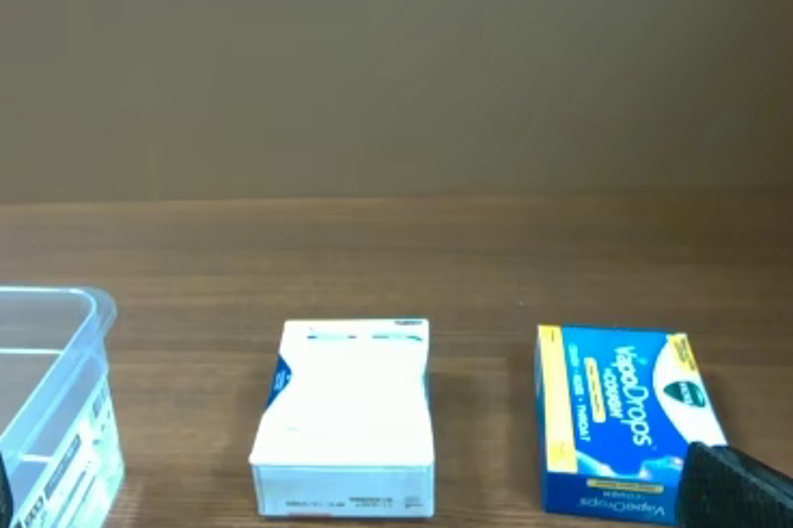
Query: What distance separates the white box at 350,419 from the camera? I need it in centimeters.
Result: I'd estimate 32 cm.
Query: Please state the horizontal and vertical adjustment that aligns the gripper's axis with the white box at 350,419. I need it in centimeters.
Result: Aligning the claw with the white box at 350,419 in gripper coordinates takes 1 cm to the left and 14 cm down.
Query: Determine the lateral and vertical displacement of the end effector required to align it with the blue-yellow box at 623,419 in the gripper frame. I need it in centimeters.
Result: Go 12 cm to the right and 15 cm down.
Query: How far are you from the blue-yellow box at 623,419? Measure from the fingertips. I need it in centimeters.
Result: 27 cm away.
